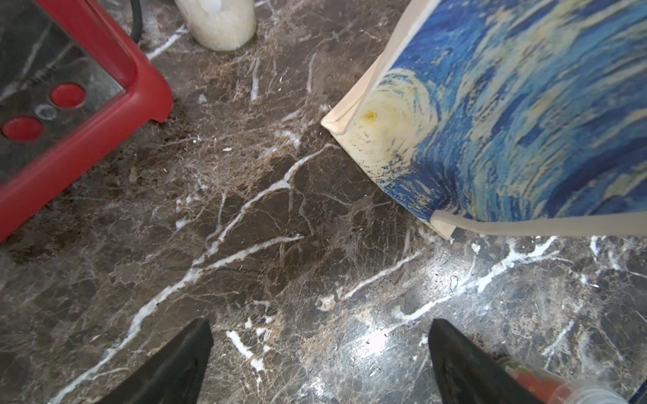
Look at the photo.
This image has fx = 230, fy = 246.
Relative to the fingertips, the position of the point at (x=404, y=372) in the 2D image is lower.
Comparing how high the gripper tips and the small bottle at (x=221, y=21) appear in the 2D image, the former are lower.
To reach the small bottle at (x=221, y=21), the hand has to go left.
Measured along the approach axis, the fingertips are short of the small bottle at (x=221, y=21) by 17 centimeters.
